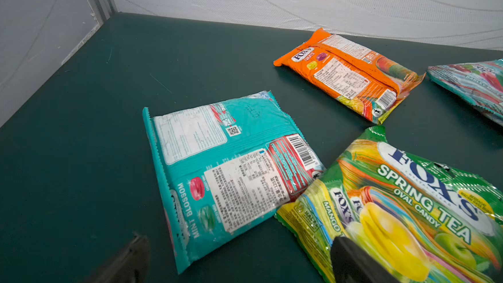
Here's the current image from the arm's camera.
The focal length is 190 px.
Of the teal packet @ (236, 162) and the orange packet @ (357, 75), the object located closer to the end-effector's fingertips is the teal packet.
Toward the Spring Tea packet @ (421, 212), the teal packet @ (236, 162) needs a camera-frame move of 14.4cm to the right, 3.5cm down and 1.5cm back.
